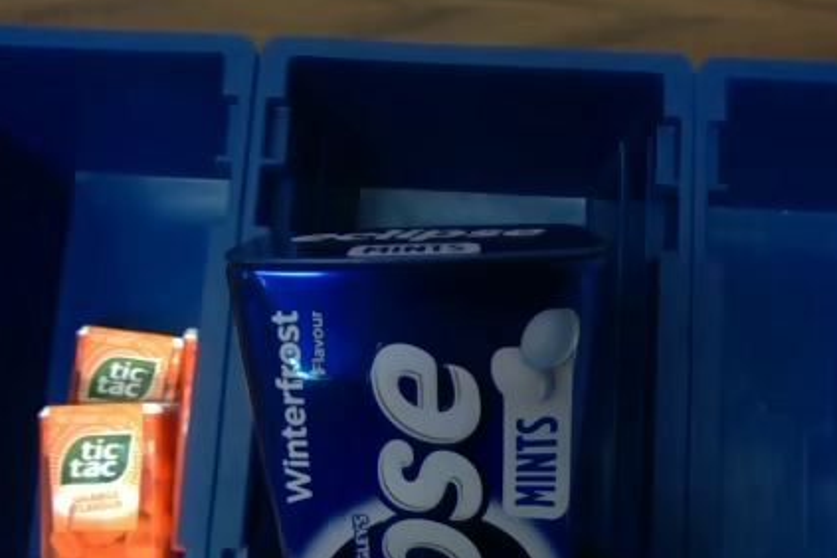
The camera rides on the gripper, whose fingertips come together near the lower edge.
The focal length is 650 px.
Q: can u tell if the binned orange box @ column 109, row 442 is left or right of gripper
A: Left.
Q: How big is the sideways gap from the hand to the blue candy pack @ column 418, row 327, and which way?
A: Left: 0.003 meters.
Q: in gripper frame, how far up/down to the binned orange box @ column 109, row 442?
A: Down: 0.041 meters.
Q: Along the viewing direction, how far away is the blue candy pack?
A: Around 0.061 meters.
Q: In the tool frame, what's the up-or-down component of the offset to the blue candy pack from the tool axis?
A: Up: 0.046 meters.
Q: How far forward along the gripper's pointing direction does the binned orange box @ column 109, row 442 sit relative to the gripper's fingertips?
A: Around 0.076 meters.
